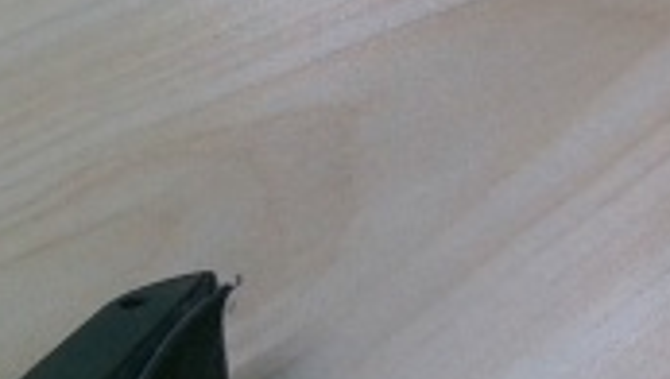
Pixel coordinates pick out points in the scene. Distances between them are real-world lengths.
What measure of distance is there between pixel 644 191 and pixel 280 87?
0.058 meters

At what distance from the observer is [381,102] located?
0.132 meters

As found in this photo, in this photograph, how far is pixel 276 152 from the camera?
0.129 m

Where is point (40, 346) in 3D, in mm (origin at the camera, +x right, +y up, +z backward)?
(-38, -21, -116)

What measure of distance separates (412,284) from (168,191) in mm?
39

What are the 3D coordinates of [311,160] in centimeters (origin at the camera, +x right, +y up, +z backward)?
(-0.3, 0.4, -12.8)

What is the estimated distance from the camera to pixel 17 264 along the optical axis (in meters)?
0.124

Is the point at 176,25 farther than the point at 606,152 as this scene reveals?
Yes

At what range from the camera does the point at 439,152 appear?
12.5cm

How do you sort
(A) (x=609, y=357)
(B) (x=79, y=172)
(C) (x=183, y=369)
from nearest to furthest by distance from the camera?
(C) (x=183, y=369) < (A) (x=609, y=357) < (B) (x=79, y=172)

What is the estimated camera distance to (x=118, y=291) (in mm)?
119

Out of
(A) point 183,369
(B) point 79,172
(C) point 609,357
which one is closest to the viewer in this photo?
(A) point 183,369

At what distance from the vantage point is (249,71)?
5.46 inches

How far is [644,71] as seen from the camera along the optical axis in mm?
129

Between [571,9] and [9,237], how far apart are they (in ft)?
0.305

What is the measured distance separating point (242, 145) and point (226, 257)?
0.019 metres

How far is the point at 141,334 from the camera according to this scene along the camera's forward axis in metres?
0.077

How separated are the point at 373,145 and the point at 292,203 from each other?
0.015 m

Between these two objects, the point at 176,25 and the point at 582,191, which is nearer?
the point at 582,191

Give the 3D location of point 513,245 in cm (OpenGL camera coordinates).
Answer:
(2.5, -0.8, -11.5)

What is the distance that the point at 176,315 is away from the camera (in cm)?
8.2

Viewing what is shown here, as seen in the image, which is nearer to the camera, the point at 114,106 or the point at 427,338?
the point at 427,338

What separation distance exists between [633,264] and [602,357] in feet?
0.048
